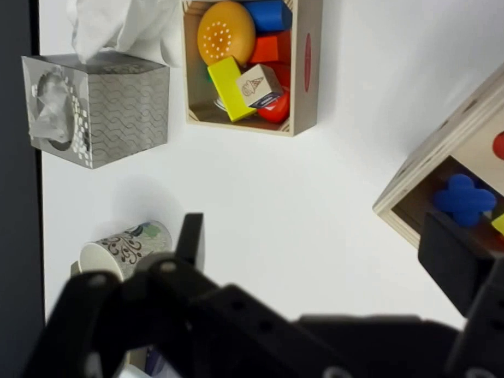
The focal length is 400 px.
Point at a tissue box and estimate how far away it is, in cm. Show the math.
Pixel: (128, 107)
Edges: (27, 114), (167, 106)
Apparent size = √((167 - 27)² + (114 - 106)²) = 140 px
Physical size ≈ 16.5 cm
Distance from the camera = focal length · physical size / apparent size = 400 · 16.5 / 140 = 47.1 cm
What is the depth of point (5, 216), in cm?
181.1
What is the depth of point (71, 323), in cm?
9.2
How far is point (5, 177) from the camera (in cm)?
175.1
